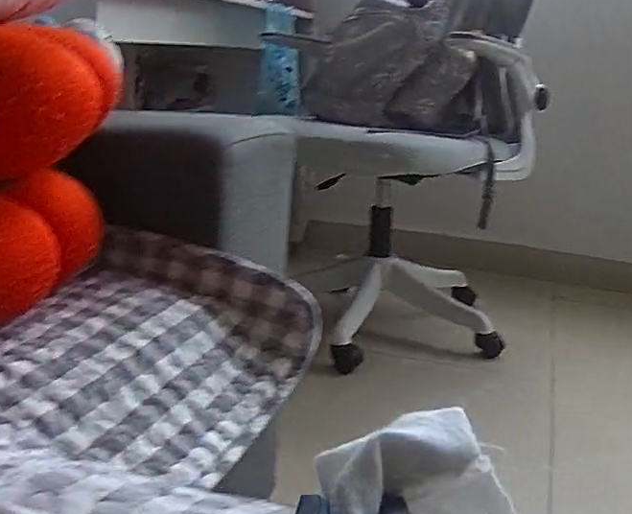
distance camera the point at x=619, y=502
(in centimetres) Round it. 98
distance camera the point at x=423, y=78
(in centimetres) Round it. 142
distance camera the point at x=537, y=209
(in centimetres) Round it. 204
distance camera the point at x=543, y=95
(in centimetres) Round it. 146
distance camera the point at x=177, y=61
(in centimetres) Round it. 191
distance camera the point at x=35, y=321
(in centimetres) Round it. 54
